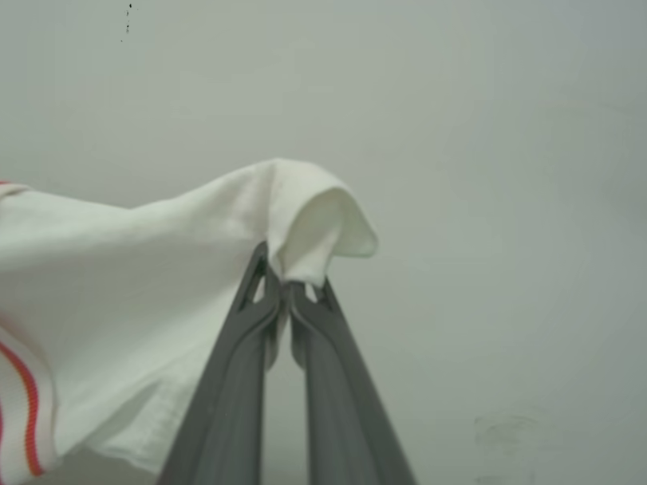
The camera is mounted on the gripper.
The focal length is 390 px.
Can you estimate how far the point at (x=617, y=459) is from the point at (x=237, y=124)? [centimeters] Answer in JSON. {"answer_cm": 69.9}
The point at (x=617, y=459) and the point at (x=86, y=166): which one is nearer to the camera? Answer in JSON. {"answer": "point at (x=86, y=166)"}
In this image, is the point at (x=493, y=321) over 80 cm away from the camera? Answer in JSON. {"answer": false}
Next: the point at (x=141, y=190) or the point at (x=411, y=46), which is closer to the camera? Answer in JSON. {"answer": "point at (x=411, y=46)"}
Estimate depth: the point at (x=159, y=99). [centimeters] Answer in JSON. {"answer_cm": 47.0}
